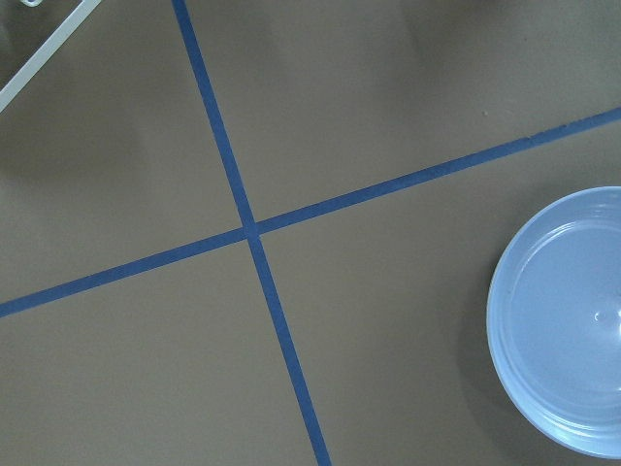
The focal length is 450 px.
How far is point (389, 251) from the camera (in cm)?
35.9
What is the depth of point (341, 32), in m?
0.364
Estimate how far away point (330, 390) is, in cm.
35.3
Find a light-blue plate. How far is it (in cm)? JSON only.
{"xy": [567, 320], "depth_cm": 35.9}
